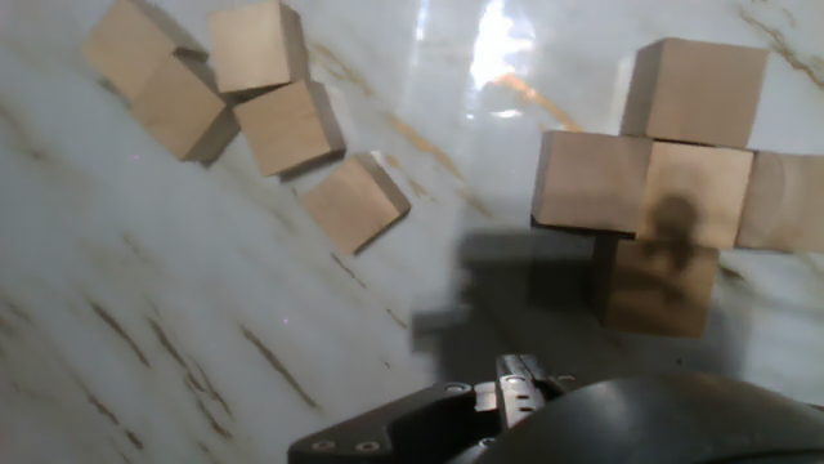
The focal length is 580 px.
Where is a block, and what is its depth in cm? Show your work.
Location: (693, 97)
Edge pixels: (631, 84), (758, 100)
Span in the image = √((758 − 631)² + (100 − 84)²) = 128 px
True span ≈ 7.3 cm
Distance = focal length × true span ÷ span in the image = 580 × 7.3 ÷ 128 = 33.1 cm
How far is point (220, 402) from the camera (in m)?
0.464
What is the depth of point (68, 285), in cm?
45.9
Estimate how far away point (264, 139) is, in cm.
37.7
